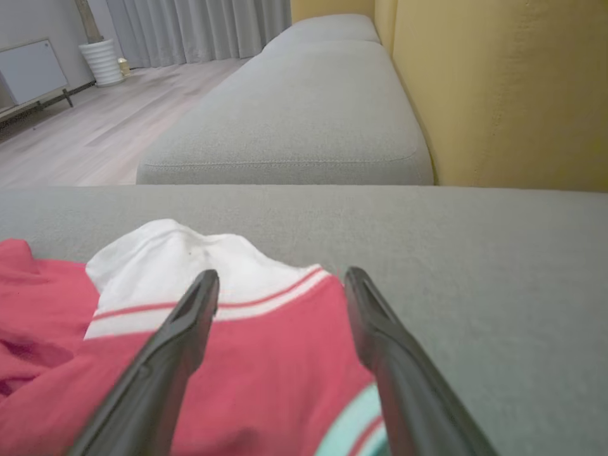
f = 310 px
farther item, the garment at x=263, y=342 vs the surface at x=233, y=170: surface at x=233, y=170
the surface at x=224, y=24/the yellow backrest at x=535, y=95 closer to camera: yellow backrest at x=535, y=95
the surface at x=44, y=64 distance from lens (cm): 214.9
sensor-to-surface at x=91, y=374 distance (cm): 15.3
line length the yellow backrest at x=535, y=95 to the surface at x=163, y=72 (cm): 370.1
the surface at x=163, y=72 range from camera (cm): 328.8
